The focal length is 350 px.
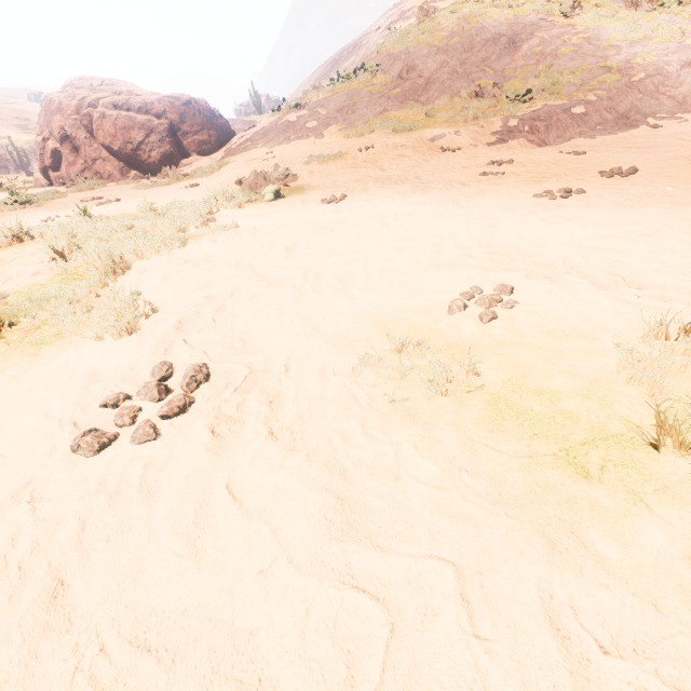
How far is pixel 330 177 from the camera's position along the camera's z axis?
29.0ft

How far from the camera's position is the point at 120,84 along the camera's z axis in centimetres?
1798

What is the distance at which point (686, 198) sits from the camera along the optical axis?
4527mm

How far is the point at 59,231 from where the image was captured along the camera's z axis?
640 cm

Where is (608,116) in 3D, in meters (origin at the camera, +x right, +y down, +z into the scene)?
(8.72, -7.61, 11.45)

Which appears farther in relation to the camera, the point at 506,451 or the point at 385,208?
the point at 385,208

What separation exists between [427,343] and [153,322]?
7.00 feet

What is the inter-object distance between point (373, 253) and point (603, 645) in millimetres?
3413

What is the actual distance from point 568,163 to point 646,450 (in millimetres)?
8654

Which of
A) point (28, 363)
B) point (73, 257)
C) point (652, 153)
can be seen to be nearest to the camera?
point (28, 363)

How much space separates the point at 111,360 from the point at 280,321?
45.0 inches

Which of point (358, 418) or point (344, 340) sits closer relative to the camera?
point (358, 418)

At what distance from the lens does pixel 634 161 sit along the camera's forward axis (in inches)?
292

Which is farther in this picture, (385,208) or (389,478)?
(385,208)

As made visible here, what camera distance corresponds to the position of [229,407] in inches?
68.9

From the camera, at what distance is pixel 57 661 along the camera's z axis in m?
0.93

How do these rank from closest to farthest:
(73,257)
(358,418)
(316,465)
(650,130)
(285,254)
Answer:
(316,465)
(358,418)
(285,254)
(73,257)
(650,130)

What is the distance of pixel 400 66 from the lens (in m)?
14.8

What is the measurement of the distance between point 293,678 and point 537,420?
1254mm

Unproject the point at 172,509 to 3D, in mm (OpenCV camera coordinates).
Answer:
(-649, 612, 1293)

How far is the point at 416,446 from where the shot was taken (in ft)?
4.64

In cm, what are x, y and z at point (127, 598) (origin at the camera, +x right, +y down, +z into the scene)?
(-66, 77, 105)

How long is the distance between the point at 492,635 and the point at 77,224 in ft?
27.5
